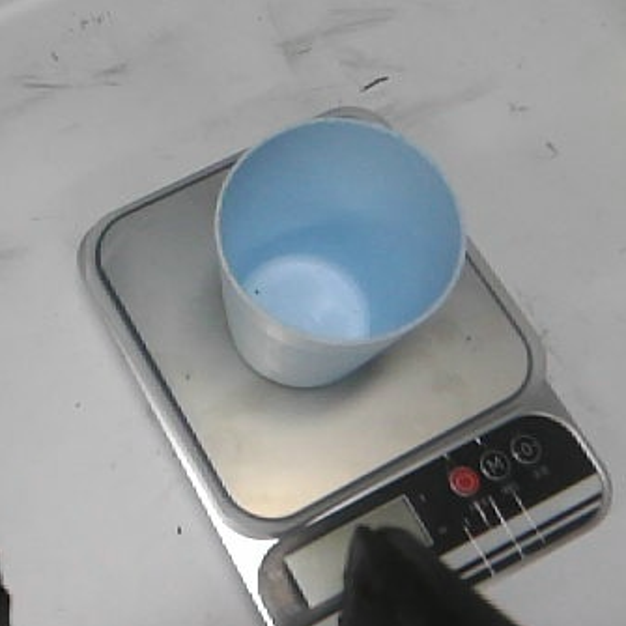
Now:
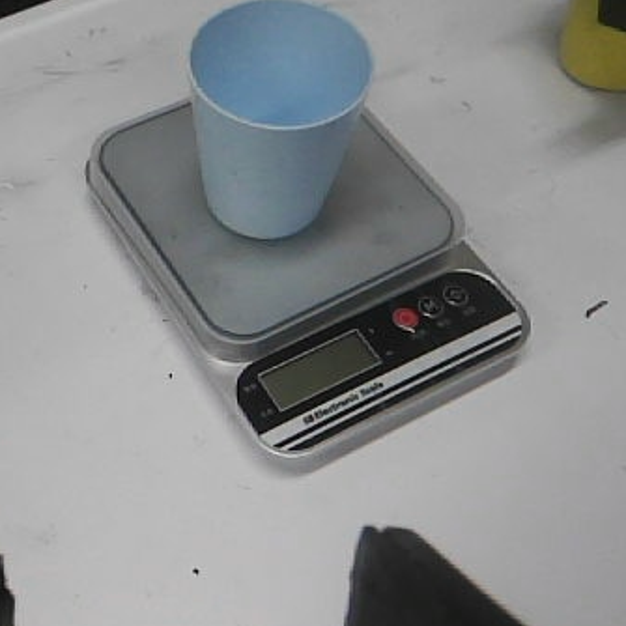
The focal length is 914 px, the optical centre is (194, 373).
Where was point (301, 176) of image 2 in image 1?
[356, 355]
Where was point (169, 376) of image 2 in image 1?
[177, 531]
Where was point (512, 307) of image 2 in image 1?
[593, 467]
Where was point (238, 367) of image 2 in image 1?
[261, 546]
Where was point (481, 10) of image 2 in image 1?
out of view
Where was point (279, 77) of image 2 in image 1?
[331, 200]
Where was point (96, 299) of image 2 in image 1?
[91, 424]
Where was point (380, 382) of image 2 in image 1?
hidden
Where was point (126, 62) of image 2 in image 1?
[127, 70]
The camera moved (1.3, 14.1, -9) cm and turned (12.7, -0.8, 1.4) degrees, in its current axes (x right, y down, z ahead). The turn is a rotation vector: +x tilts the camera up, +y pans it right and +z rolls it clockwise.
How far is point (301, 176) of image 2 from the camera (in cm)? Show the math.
In image 1: (356, 355)
Lens distortion: small
Corrected for the turn = (356, 355) rotated by (-12.7, 0.8, -1.4) degrees = (375, 556)
Shift in y = 556 − 176 = 380 px
Pixels from centre = 556 − 373 = 183 px
Depth = (focal length × move down − pixels from centre × move ahead) / shift = (914 × 14.1 − 183 × (-9)) / 380 = (12887.4 − (-1647)) / 380 = 14534.4 / 380 = 38.2 cm
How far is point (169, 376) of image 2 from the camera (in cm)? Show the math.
In image 1: (177, 531)
Lens distortion: small
Corrected for the turn = (177, 531) rotated by (-12.7, 0.8, -1.4) degrees = (196, 752)
Shift in y = 752 − 376 = 376 px
Pixels from centre = 752 − 373 = 379 px
Depth = (focal length × move down − pixels from centre × move ahead) / shift = (914 × 14.1 − 379 × (-9)) / 376 = (12887.4 − (-3411)) / 376 = 16298.4 / 376 = 43.3 cm
